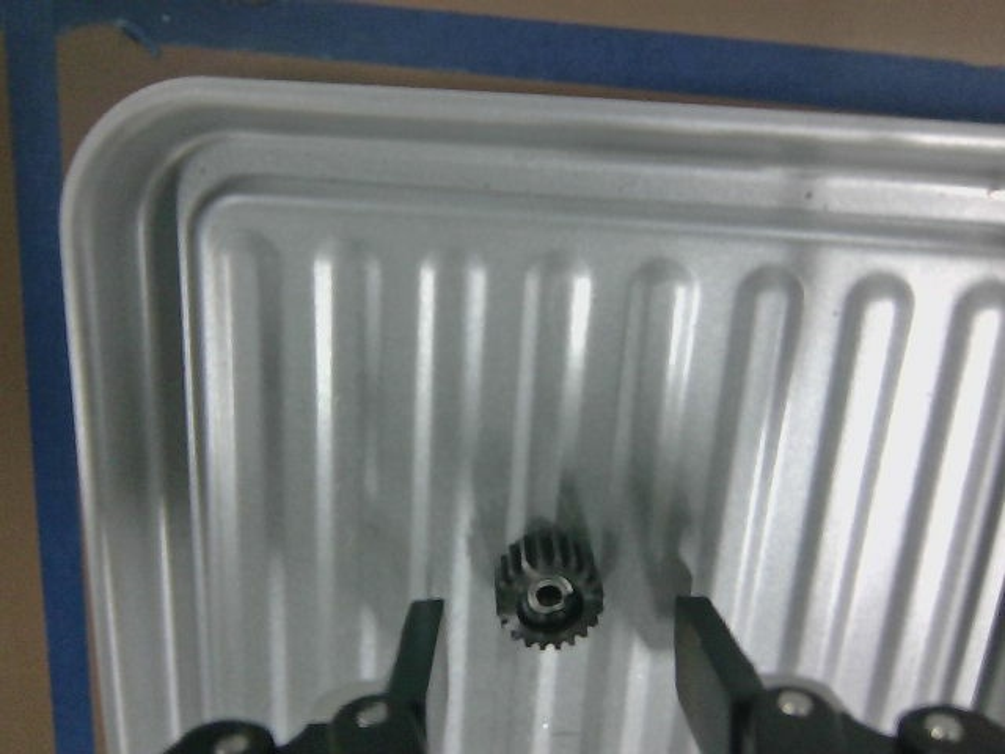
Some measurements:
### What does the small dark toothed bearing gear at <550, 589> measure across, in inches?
0.8

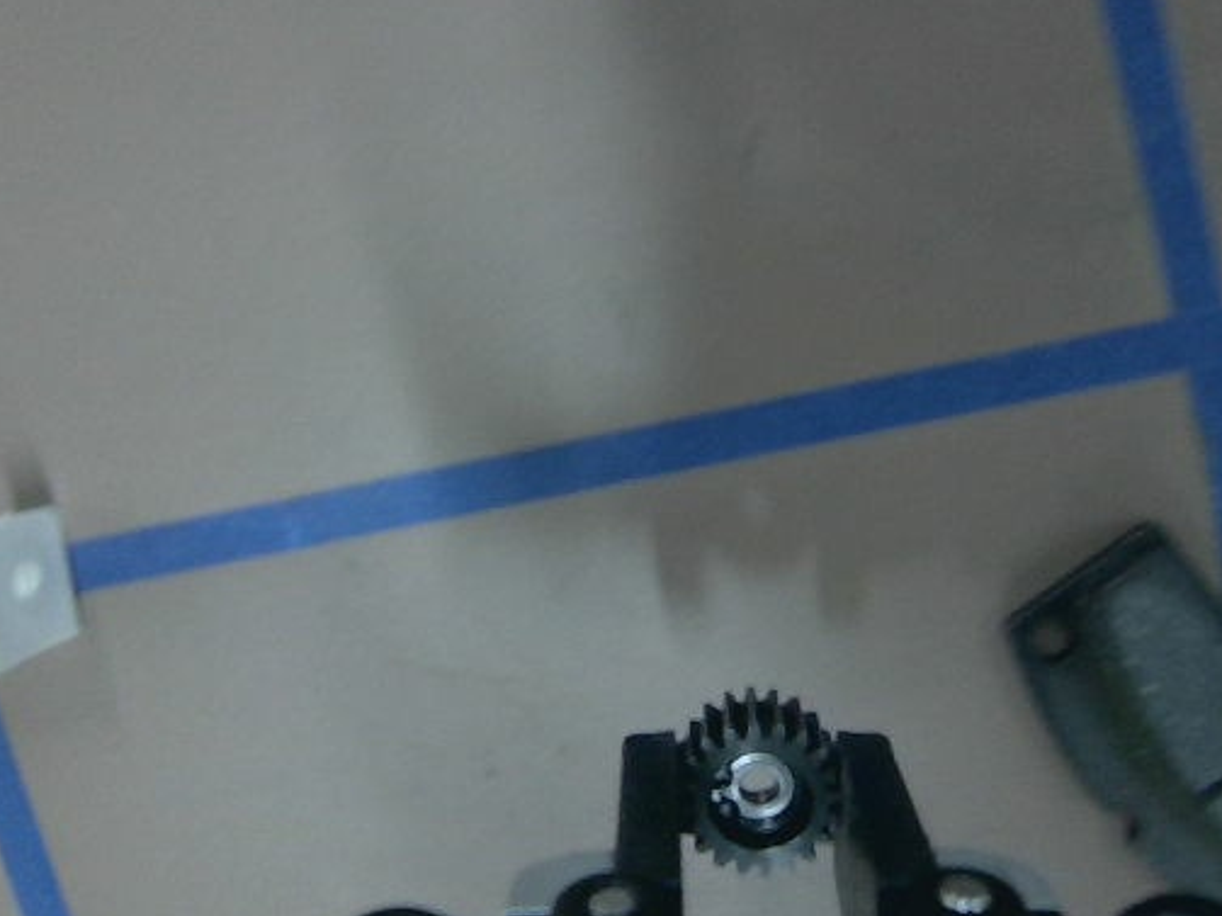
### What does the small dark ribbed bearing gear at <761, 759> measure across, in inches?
0.8

